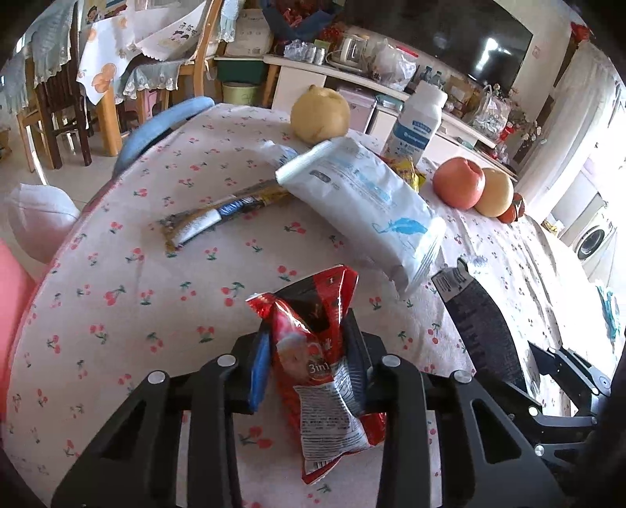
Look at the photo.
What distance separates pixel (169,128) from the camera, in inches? 10 in
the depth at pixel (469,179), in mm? 246 mm
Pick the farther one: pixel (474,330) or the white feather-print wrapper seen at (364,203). the white feather-print wrapper seen at (364,203)
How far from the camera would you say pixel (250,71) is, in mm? 1001 mm
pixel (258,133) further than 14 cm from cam yes
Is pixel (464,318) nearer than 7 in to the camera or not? yes
